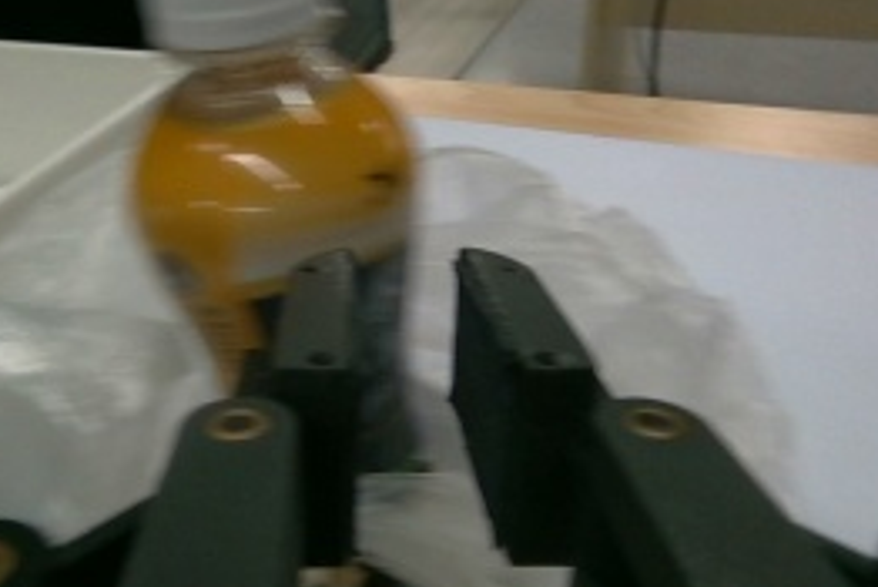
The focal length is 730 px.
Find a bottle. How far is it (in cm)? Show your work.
Location: (273, 172)
Opposite edges: (128, 190), (410, 186)
Span in the image = sqrt((410 - 128)**2 + (190 - 186)**2) = 282 px
True span ~ 5.4 cm
Depth = focal length * true span / span in the image = 730 * 5.4 / 282 = 14.0 cm
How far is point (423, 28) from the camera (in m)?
2.49
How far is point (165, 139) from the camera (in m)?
0.14
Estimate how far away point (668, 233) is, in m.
0.31
